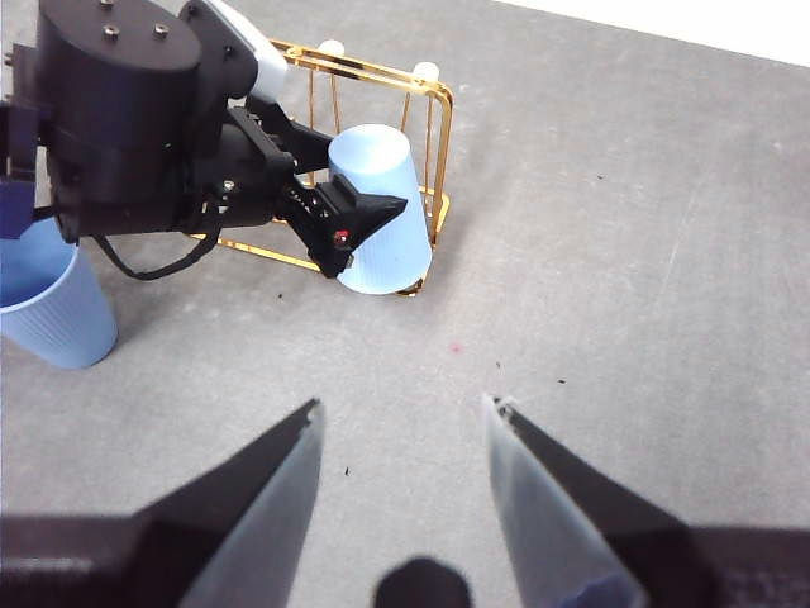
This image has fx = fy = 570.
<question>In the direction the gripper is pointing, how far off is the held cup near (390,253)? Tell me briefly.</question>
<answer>Estimated 0.288 m.</answer>
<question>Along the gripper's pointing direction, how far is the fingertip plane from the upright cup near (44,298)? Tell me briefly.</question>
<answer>Looks like 0.218 m.</answer>
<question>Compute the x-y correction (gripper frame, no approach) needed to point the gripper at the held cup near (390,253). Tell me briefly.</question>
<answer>Shift 0.017 m to the left and 0.046 m down.</answer>
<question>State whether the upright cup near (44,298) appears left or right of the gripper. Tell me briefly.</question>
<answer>For the upright cup near (44,298), it's left.</answer>
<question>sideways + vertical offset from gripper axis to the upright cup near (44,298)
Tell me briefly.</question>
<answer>Shift 0.229 m to the left and 0.054 m down.</answer>
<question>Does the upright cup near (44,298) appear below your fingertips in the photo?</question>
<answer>No.</answer>
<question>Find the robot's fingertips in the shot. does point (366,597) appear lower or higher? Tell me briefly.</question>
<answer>Point (366,597) is lower in the shot.</answer>
